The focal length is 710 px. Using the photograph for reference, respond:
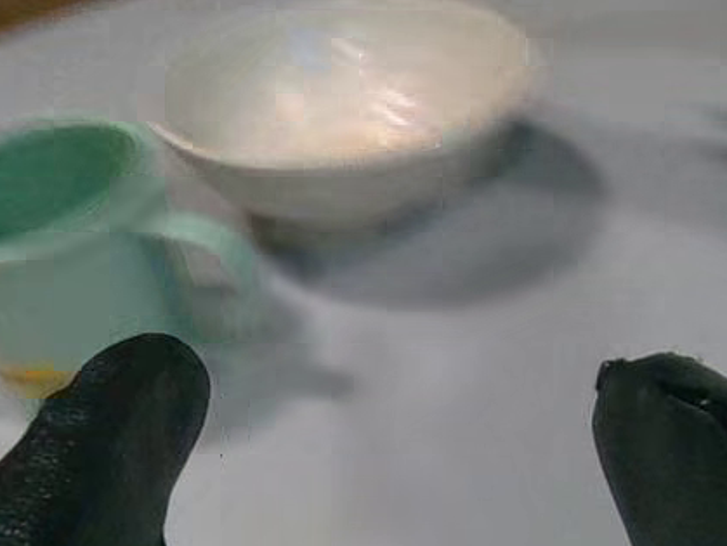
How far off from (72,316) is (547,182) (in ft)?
0.727

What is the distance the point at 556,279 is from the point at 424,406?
8.3 cm

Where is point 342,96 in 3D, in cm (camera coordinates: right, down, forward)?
(-1.1, -9.2, 37.9)

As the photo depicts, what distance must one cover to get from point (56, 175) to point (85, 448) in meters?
0.224

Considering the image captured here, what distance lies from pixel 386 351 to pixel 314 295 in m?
0.044

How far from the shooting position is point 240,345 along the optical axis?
278mm

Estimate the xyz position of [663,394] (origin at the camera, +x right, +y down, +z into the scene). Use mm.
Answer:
(36, 14, 85)

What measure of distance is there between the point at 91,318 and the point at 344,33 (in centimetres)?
22.0

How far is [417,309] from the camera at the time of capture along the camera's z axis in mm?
283

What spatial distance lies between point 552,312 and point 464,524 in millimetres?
98

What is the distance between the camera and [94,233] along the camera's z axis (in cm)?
20.8

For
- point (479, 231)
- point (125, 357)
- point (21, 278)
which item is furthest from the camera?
point (479, 231)

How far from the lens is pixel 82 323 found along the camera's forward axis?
222mm

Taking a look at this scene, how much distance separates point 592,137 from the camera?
0.364 meters

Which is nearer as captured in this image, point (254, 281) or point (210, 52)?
point (254, 281)

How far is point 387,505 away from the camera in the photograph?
218 millimetres

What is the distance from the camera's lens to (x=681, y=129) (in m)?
0.361

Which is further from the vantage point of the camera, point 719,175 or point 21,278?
point 719,175

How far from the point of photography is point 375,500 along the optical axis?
0.724 feet

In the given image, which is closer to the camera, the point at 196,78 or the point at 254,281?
the point at 254,281

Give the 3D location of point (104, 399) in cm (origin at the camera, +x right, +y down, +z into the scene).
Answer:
(-2.8, 1.4, 7.5)

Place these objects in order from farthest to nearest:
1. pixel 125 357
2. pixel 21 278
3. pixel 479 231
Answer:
pixel 479 231, pixel 21 278, pixel 125 357

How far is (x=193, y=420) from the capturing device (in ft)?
0.306
